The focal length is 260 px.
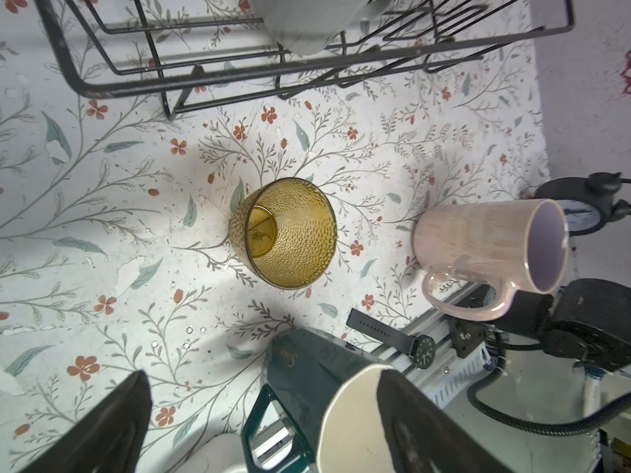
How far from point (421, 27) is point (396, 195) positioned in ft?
0.655

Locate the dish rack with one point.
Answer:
[157, 87]

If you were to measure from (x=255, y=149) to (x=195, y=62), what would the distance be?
0.081 metres

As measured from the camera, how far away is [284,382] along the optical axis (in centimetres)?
19.8

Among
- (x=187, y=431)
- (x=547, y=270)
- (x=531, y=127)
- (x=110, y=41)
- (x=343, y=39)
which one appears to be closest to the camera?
(x=110, y=41)

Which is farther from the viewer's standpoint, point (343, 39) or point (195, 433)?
point (343, 39)

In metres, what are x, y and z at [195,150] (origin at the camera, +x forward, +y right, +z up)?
(0.212, -0.103, 0.069)

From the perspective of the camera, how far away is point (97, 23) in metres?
0.170

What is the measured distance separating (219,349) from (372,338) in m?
0.180

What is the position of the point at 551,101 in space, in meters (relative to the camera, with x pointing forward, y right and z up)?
(0.586, 0.442, 0.242)

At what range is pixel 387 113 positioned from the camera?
1.072 feet

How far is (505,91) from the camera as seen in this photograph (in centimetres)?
45.6

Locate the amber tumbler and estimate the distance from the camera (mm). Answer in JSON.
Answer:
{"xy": [283, 233], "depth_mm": 244}

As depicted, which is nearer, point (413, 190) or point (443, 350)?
point (413, 190)

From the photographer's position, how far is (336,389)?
0.539 feet

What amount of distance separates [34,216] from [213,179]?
0.128m

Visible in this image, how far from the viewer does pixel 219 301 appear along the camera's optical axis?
0.743 feet

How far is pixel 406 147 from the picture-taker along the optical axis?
34.6cm

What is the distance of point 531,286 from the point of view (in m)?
0.281
